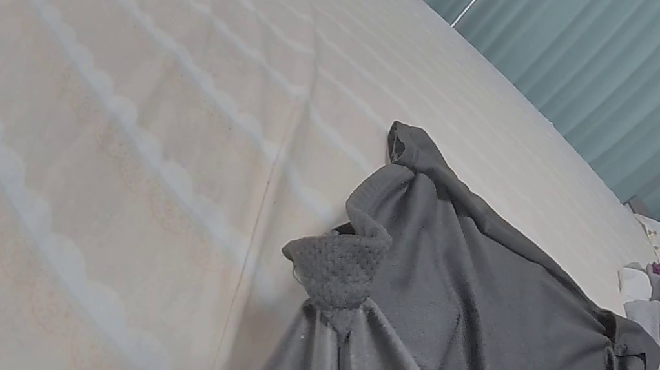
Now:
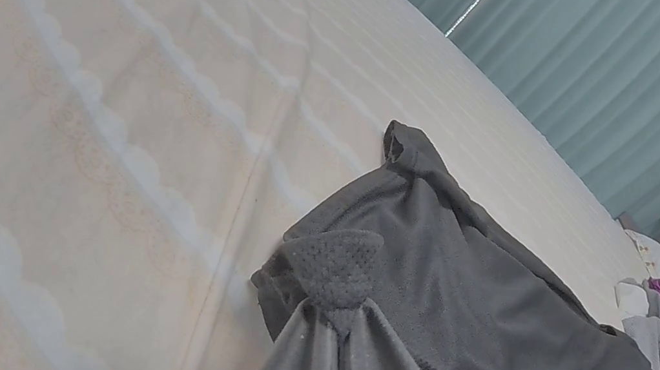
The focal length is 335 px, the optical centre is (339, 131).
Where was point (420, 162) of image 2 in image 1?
[421, 159]
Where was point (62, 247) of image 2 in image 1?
[118, 250]
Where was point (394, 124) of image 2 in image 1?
[396, 124]
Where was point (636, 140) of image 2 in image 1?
[644, 125]
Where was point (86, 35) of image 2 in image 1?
[115, 62]
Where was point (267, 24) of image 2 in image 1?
[276, 34]
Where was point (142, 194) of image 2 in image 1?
[179, 202]
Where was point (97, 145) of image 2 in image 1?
[137, 162]
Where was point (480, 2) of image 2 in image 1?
out of view
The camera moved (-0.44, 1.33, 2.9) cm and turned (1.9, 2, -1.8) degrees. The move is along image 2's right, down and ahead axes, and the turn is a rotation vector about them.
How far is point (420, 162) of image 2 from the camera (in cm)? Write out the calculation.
In image 1: (421, 159)
Lens distortion: small
Corrected for the turn = (421, 159) rotated by (-1.9, -2, 1.8) degrees = (408, 172)
Disparity in x = 408 − 420 = -12 px
Pixels from centre = 408 − 339 = 69 px
Depth = (focal length × move right − pixels from centre × move ahead) ÷ disparity = (335 × (-0.44) − 69 × 2.9) ÷ (-12) = (-147.4 − 200.1) ÷ (-12) = -347.5 ÷ (-12) = 29.0 cm
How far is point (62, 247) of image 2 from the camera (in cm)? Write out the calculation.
In image 1: (118, 250)
Lens distortion: too large to triangulate
Depth ≈ 10.6 cm
